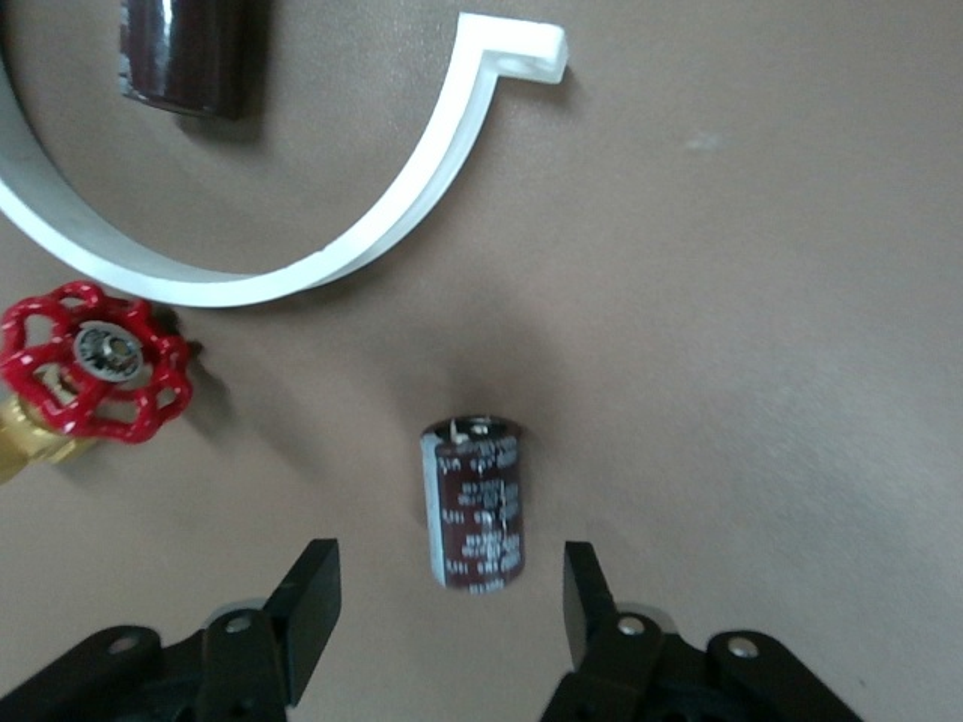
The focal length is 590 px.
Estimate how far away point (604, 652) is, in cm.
10.4
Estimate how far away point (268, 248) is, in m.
0.18
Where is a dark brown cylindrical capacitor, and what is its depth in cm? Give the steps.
Pixel: (470, 452)
Endpoints: (470, 417), (476, 592)
Size in the image = sqrt((476 - 470)**2 + (592 - 417)**2) = 175 px
True size ~ 5.3 cm
Depth = focal length * true size / size in the image = 590 * 5.3 / 175 = 17.9 cm
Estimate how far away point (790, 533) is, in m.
0.19
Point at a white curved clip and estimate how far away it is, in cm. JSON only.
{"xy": [492, 45], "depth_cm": 13.9}
